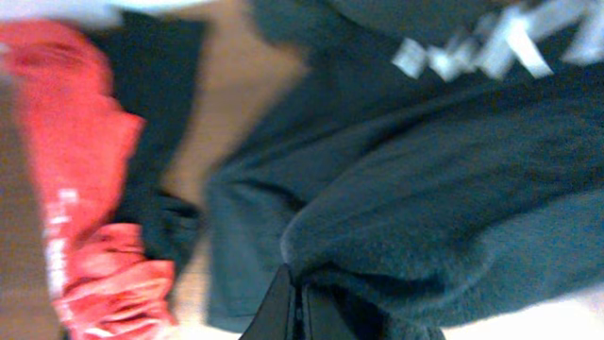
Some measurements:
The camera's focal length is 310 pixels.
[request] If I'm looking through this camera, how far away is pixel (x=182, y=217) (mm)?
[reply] 427
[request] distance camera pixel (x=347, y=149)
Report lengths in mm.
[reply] 377
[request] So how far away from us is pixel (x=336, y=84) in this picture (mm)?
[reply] 401
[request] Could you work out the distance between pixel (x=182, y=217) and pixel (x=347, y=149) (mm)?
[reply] 246
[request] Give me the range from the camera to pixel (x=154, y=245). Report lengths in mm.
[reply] 424
